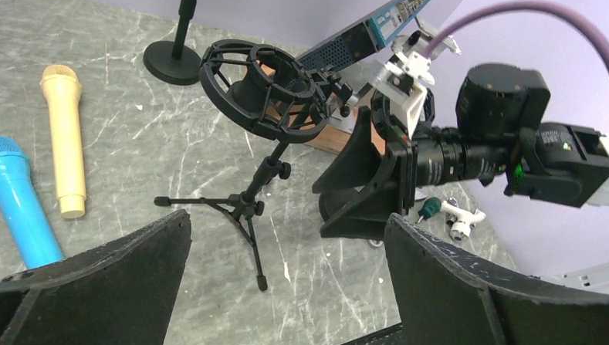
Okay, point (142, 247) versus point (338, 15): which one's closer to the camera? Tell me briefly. Looks like point (142, 247).
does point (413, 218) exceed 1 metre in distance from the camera No.
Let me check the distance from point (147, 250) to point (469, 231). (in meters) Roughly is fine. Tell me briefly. Best guess: 0.74 metres.
